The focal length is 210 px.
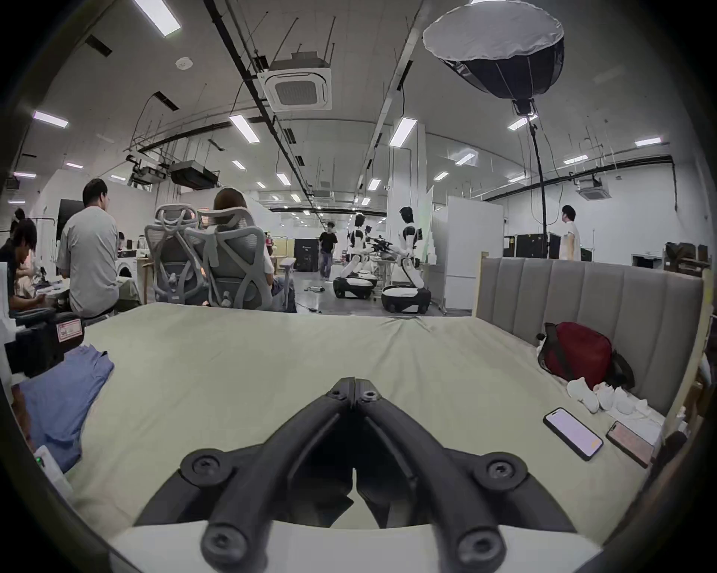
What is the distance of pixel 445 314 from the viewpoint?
114.34 inches

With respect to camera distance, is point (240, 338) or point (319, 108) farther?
point (319, 108)

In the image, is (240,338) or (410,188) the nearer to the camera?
(240,338)

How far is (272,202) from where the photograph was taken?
23.382 feet

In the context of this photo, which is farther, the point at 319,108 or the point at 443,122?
the point at 443,122

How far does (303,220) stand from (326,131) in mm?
3170

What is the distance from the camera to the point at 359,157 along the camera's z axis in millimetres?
6256

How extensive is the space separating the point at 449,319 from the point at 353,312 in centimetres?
196.9

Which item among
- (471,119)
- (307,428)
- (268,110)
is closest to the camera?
(307,428)

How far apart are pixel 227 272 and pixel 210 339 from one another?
21.84 inches

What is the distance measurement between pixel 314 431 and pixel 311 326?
818mm

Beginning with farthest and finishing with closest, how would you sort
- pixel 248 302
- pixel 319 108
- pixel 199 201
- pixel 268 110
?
pixel 199 201, pixel 268 110, pixel 319 108, pixel 248 302

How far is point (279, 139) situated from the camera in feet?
13.771

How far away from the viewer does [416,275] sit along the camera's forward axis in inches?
117.92

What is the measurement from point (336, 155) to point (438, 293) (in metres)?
5.772

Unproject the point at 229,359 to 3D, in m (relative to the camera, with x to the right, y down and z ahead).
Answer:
(-0.366, 0.207, 0.509)

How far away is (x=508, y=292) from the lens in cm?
82.4

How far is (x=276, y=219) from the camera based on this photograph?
274.09 inches

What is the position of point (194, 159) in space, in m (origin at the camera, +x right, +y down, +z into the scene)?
(-5.181, -4.047, 4.573)

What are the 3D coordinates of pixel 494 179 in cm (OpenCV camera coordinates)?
(479.9, -378.7, 590.6)

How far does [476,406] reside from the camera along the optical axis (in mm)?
369

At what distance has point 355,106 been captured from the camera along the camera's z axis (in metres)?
4.134

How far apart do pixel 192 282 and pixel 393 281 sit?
3.180 metres
